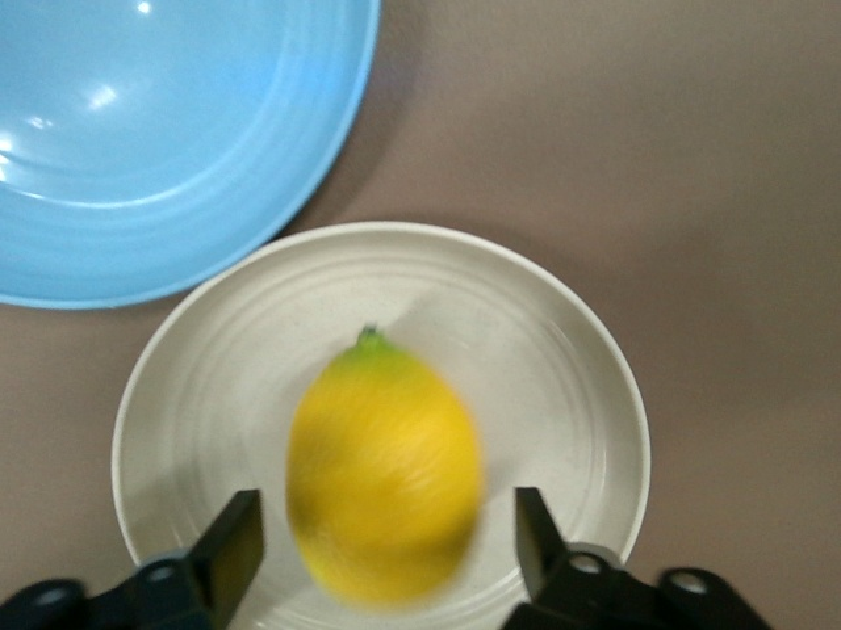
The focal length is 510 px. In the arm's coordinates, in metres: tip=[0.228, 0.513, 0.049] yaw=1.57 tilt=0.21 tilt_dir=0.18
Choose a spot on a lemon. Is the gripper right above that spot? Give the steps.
Lemon: pixel (383, 471)
Where the gripper would land: (390, 501)
Error right in the picture ≈ -0.002 m
Error up in the picture ≈ 0.011 m
Picture right, in the arm's axes = (cos(yaw), sin(yaw)) = (cos(1.57), sin(1.57)) = (0.001, 1.000)
Picture up, in the arm's axes = (-sin(yaw), cos(yaw)) = (-1.000, 0.001)
Move = error right · picture right + error up · picture up = -0.002 · (0.001, 1.000) + 0.011 · (-1.000, 0.001) = (-0.011, -0.002) m
Goal = tip + move = (0.228, 0.513) + (-0.011, -0.002) = (0.217, 0.511) m
Distance to move = √((-0.011)² + (-0.002)²) = 0.011 m
Lined up (within 0.02 m)? 0.011 < 0.02, so yes
